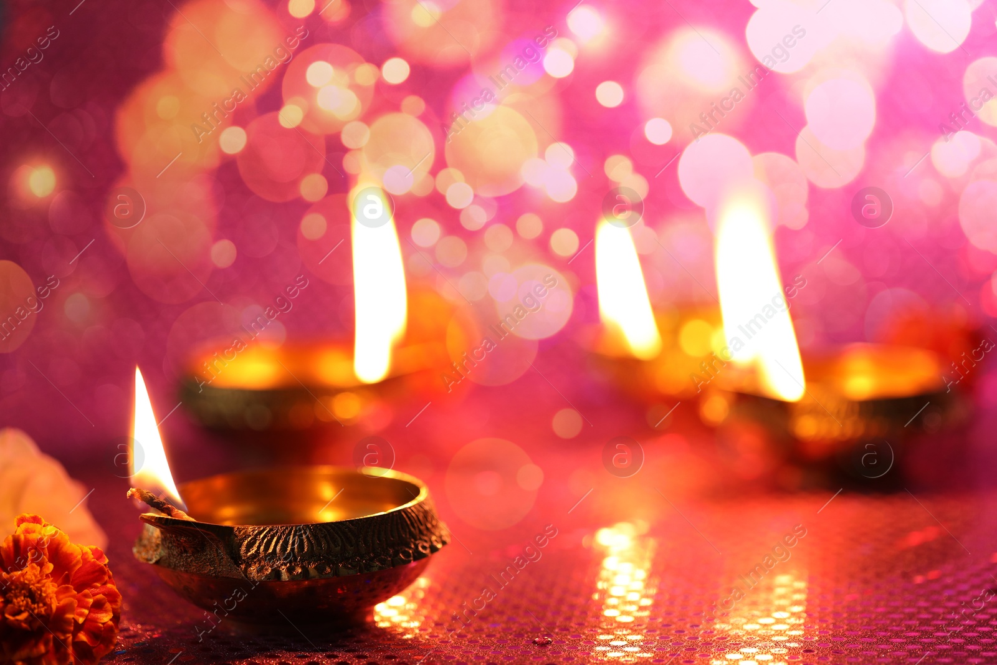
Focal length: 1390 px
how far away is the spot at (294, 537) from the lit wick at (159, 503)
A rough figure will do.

approximately 3 cm

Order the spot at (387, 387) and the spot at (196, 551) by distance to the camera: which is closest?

the spot at (196, 551)

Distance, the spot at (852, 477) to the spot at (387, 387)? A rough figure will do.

approximately 12 cm

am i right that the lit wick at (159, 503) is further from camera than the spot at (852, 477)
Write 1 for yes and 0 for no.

0

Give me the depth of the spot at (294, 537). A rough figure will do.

approximately 26 cm

